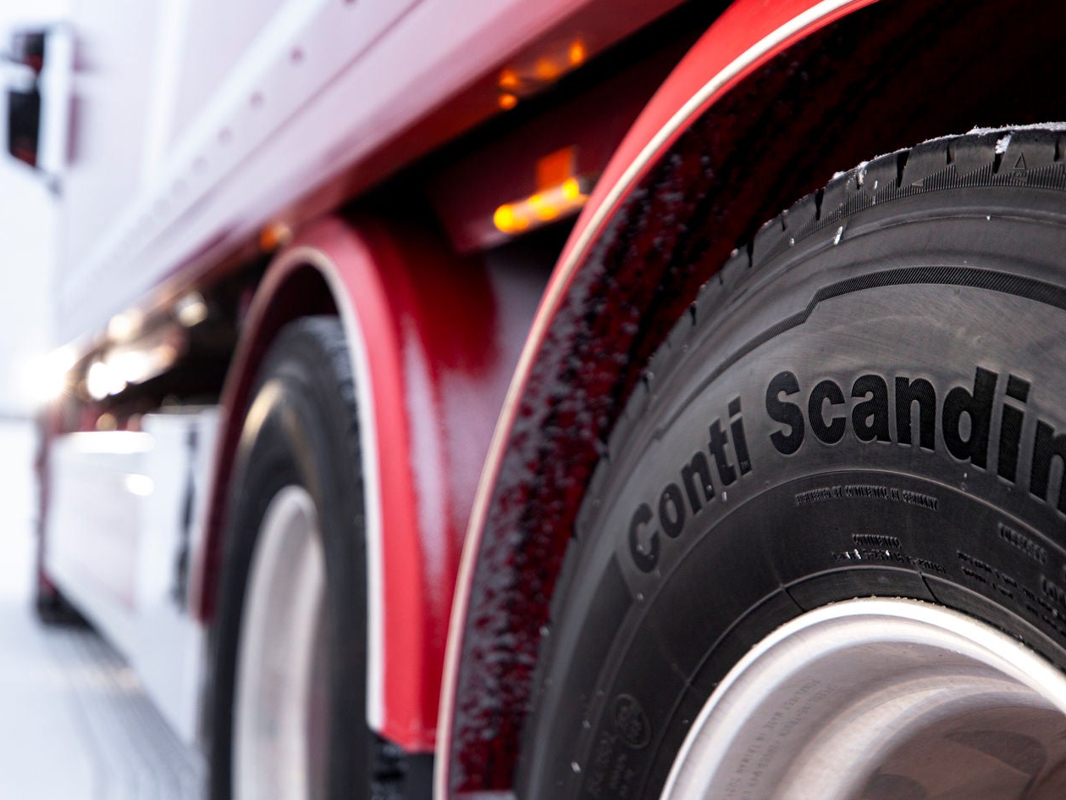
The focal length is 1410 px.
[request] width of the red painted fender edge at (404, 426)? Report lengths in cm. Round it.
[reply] approx. 47 cm
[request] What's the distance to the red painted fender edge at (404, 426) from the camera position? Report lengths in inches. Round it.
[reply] approx. 94 in
